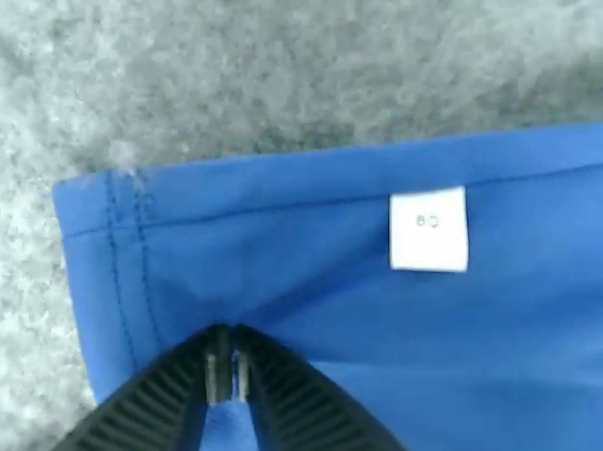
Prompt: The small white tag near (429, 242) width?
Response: 0.016 m

